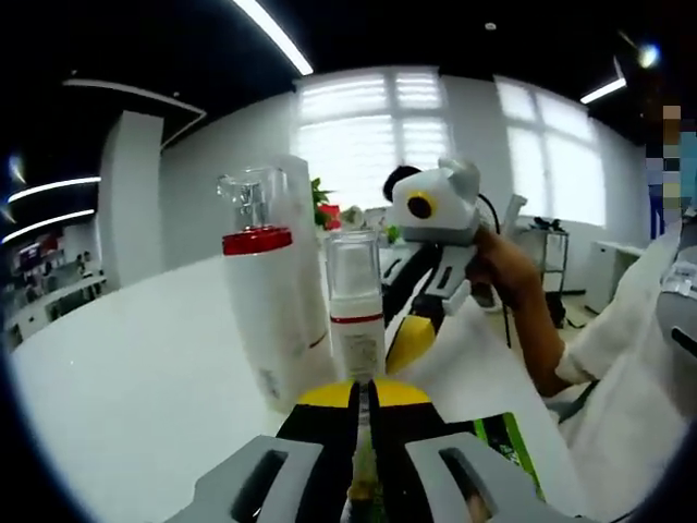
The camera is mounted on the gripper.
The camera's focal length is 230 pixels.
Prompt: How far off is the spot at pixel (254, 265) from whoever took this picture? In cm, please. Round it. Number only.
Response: 12

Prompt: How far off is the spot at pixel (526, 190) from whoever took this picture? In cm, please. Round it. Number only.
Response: 194

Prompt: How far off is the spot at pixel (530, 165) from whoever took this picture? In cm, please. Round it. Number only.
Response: 185

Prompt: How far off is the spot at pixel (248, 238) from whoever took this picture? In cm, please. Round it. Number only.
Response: 11

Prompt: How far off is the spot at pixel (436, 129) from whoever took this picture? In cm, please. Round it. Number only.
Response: 201

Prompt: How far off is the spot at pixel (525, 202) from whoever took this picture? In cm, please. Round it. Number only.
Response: 92

